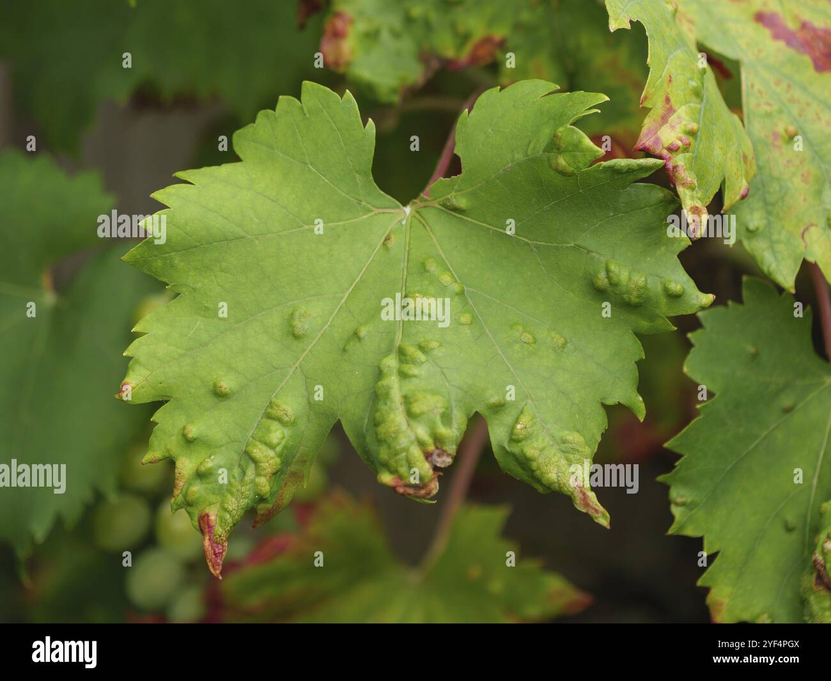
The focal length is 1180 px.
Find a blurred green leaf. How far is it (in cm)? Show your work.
Position in the image: (390, 580)
Edges: (229, 573), (587, 598)
Size in pixels = √((587 - 229)² + (598 - 573)²) = 359 px
True size ≈ 10.6 cm
Depth = focal length × true size / size in pixels = 1180 × 10.6 / 359 = 34.8 cm
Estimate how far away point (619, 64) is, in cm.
28.5
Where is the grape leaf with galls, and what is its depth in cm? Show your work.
Position in the image: (424, 251)
Edges: (129, 371), (681, 238)
Size in pixels = √((681 - 129)² + (371 - 238)²) = 568 px
True size ≈ 12.0 cm
Depth = focal length × true size / size in pixels = 1180 × 12.0 / 568 = 24.9 cm
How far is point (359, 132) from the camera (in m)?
0.256
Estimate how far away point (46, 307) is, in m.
0.340
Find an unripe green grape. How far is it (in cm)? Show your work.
Position in the image: (154, 579)
Edges: (137, 607), (169, 552)
Size in pixels = √((169 - 137)² + (607 - 552)²) = 64 px
True size ≈ 1.9 cm
Depth = focal length × true size / size in pixels = 1180 × 1.9 / 64 = 35.0 cm
